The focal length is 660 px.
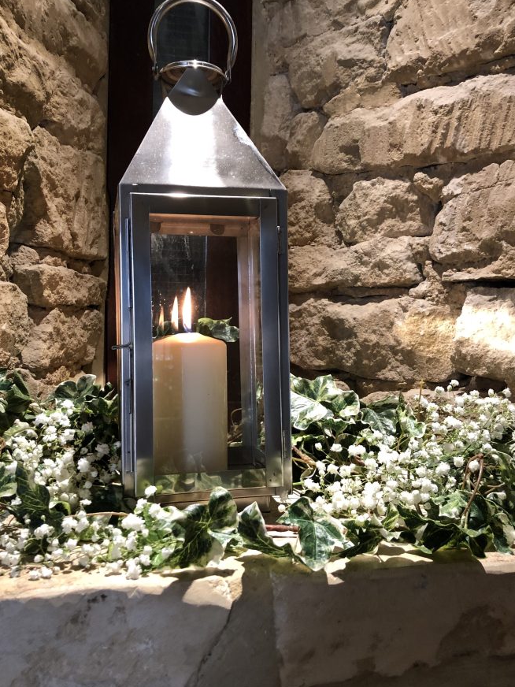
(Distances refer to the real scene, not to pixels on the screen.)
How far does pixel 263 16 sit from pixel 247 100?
0.19 m

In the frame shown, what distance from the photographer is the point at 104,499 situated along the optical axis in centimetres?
88

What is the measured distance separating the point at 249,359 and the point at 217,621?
33cm

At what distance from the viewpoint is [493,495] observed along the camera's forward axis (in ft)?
2.91

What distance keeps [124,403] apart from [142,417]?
33 millimetres

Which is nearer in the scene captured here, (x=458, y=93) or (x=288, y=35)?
(x=458, y=93)

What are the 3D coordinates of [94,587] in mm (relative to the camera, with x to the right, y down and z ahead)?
(-171, 256, 706)

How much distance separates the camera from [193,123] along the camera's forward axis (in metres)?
0.89

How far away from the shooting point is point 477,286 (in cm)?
124

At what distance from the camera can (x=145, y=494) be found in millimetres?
825

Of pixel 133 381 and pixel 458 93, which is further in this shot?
pixel 458 93

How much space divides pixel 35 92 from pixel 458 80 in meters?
0.79

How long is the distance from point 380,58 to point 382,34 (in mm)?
51

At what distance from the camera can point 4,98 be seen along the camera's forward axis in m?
1.12

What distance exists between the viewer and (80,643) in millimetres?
701

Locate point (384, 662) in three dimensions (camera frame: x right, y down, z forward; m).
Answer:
(0.15, 0.37, 0.78)

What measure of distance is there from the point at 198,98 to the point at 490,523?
68 cm

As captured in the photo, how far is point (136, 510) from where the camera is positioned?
764 mm

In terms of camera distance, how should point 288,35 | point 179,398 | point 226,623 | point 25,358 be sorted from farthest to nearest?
point 288,35 → point 25,358 → point 179,398 → point 226,623

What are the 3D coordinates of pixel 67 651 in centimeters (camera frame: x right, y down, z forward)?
(-20, 32, 70)

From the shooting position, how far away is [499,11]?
46.5 inches

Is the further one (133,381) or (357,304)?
(357,304)

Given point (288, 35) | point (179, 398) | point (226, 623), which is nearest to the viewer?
point (226, 623)
